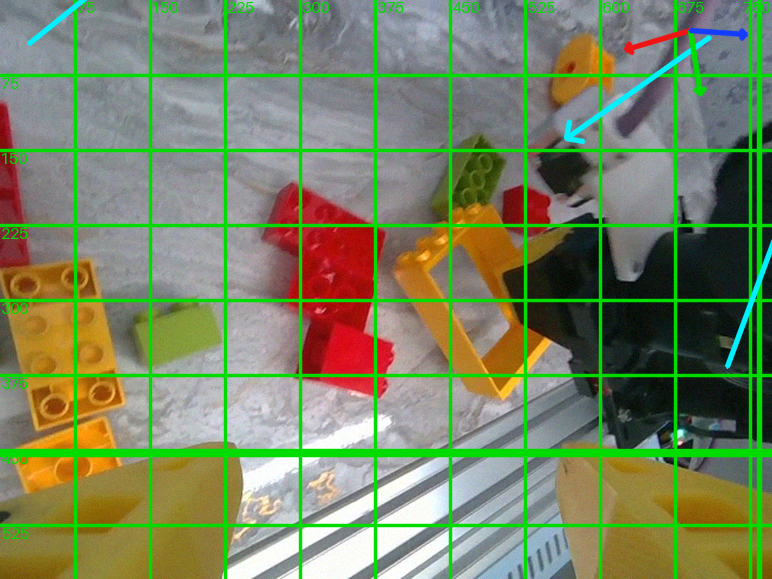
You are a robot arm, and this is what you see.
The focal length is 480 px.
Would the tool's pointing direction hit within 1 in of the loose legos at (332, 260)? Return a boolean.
False
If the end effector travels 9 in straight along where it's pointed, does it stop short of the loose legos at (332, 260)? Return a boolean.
False
